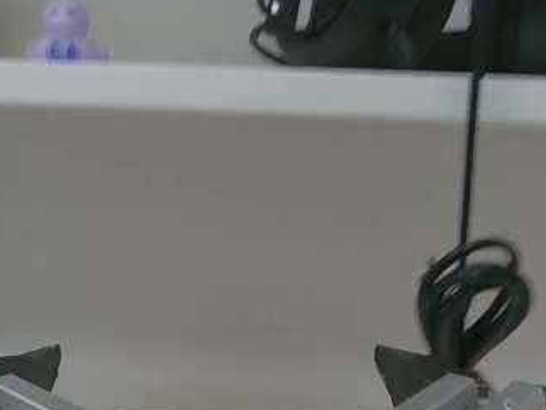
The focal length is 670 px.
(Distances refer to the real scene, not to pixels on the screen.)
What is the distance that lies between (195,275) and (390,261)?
151 mm

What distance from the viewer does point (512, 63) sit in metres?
0.317

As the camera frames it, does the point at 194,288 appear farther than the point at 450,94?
Yes

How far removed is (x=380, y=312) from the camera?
21.03 inches

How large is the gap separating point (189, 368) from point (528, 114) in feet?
1.123

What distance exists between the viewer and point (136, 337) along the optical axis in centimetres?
52.4

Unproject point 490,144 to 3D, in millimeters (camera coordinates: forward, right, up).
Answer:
(525, 162, 45)

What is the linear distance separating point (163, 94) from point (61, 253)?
0.279 m

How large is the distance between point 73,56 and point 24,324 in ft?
0.857

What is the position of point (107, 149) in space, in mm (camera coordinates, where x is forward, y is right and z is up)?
(505, -129, 43)

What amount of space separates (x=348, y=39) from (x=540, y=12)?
0.083 metres

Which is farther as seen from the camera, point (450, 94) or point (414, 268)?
point (414, 268)

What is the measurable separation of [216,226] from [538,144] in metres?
0.250

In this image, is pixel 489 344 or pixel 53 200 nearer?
pixel 489 344

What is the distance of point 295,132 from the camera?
0.514m

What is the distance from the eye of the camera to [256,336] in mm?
530

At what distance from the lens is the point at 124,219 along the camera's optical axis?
512 mm

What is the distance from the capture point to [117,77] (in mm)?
275

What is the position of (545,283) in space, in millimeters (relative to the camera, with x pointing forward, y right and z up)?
(538, 206, -61)

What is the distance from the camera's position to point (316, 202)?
52.1cm

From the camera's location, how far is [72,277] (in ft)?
1.689
